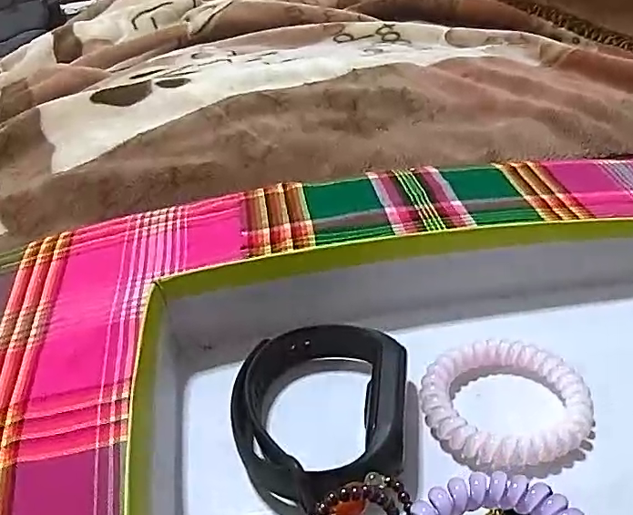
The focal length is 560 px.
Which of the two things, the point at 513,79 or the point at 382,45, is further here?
the point at 382,45

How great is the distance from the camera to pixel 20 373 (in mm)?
210

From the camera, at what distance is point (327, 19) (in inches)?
37.50

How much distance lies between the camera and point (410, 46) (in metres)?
0.800

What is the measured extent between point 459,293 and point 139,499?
0.137 m

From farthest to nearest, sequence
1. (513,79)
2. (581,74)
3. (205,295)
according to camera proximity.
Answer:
(581,74), (513,79), (205,295)

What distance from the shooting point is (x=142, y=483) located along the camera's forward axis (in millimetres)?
131

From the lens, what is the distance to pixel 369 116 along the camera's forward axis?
1.866ft

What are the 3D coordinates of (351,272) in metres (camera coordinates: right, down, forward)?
(0.012, 0.006, 0.201)

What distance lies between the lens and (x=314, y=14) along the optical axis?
944 millimetres

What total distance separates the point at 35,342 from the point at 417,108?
45.8cm

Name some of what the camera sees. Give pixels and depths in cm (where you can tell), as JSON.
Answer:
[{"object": "brown blanket", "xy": [283, 67], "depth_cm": 68.0}, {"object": "pink spiral tie", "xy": [505, 406]}, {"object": "black wristband", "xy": [320, 416], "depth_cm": 17.6}]

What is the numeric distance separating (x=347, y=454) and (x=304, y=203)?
15.6 centimetres

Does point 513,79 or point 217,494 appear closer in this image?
point 217,494

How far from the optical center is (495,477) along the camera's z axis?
0.126m

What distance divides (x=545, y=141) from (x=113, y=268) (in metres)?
0.398

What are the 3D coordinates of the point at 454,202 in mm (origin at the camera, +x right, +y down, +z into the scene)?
(70, -30, 284)

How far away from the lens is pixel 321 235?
0.264 metres
